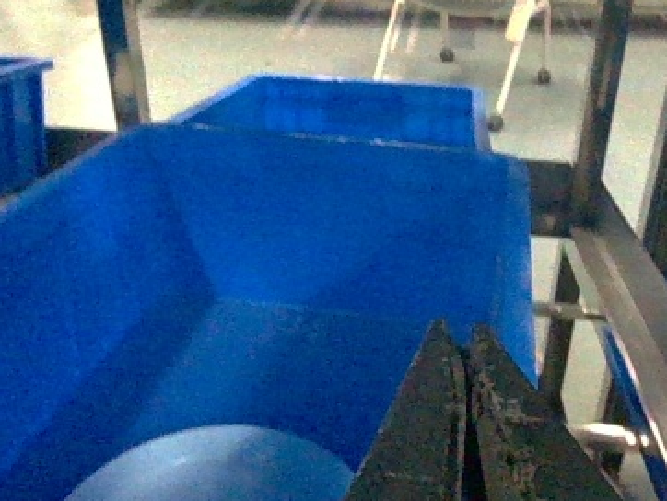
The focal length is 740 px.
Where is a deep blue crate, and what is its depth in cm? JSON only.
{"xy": [308, 105], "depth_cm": 107.7}
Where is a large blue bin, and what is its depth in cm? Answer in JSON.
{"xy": [201, 275], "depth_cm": 67.2}
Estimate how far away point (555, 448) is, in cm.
7.5
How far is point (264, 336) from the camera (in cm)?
62.9
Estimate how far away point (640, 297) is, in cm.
78.8
